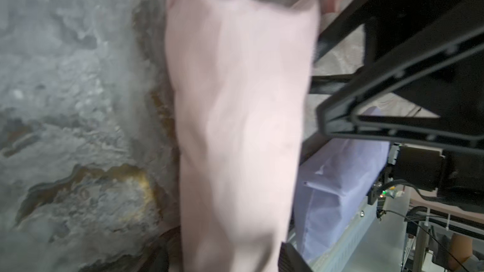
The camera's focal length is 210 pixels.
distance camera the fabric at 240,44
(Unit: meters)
Approx. 0.067 m
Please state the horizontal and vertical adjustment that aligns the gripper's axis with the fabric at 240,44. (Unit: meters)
Right by 0.005 m, up by 0.081 m
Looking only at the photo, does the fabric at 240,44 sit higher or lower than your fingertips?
Higher
